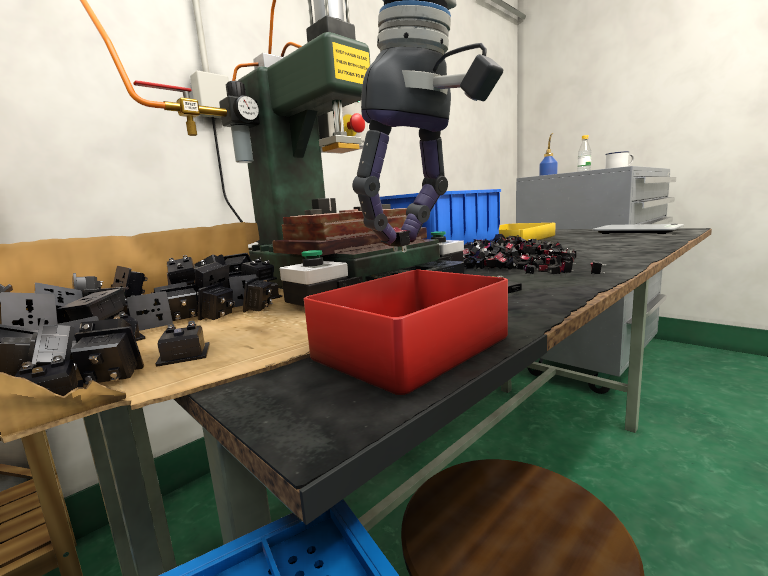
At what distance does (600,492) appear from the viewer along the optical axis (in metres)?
1.17

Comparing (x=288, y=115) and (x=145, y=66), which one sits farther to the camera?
(x=145, y=66)

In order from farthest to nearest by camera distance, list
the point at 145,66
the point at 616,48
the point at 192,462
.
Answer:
the point at 616,48, the point at 192,462, the point at 145,66

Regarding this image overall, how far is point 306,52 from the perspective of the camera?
61.4cm

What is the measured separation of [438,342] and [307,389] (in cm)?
10.9

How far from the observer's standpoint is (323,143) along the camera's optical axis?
2.153 feet

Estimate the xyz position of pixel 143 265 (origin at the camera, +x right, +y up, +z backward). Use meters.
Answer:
(-0.394, 0.037, -0.636)

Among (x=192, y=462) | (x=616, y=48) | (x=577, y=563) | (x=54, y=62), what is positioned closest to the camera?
(x=577, y=563)

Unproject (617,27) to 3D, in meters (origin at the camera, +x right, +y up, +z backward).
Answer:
(1.307, 1.459, -2.173)

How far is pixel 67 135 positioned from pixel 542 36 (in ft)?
8.57

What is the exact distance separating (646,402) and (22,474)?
2147 mm

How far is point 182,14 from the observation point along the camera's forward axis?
46.85 inches

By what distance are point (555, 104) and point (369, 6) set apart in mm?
1403

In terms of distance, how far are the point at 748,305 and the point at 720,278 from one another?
7.06 inches

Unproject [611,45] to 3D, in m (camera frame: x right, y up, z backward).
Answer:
(1.295, 1.380, -2.208)

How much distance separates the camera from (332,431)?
244mm

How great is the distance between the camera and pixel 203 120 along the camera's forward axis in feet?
4.14

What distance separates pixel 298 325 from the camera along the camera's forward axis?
46.4cm

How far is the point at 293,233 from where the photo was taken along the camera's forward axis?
63.6 cm

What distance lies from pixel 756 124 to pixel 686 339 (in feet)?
3.73

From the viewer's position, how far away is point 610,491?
117.0 cm

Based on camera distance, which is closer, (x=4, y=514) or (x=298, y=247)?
(x=298, y=247)

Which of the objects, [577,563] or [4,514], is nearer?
[577,563]
